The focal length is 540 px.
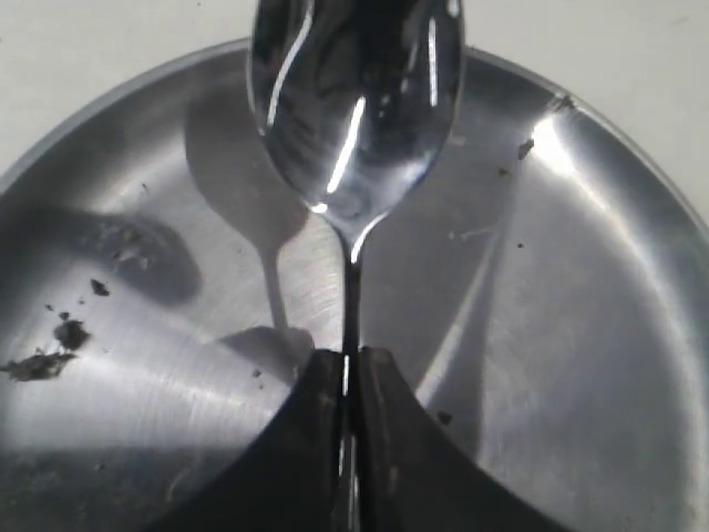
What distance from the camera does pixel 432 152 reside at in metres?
0.115

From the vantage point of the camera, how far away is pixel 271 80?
4.30 inches

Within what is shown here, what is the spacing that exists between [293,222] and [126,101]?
58mm

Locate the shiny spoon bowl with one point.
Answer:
(356, 112)

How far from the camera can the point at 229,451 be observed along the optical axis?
0.506 feet

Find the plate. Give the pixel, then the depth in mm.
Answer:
(575, 331), 183 mm

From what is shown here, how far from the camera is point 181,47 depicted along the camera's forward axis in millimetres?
178

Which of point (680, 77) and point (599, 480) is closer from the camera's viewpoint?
point (599, 480)

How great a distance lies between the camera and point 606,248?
19.0 centimetres

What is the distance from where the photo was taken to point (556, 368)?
17.9 centimetres

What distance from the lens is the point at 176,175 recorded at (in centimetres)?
16.3

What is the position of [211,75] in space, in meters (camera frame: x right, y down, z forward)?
(-0.042, -0.050, 0.163)

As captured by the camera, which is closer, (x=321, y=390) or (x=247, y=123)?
(x=321, y=390)

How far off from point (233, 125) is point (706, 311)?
0.166m

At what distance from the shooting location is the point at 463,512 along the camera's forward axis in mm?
62

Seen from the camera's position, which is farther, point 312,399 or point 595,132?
point 595,132

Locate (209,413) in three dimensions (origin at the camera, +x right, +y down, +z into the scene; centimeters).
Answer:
(-4.0, 4.8, 15.5)

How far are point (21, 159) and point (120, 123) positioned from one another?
0.087 feet

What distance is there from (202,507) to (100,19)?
6.37 inches
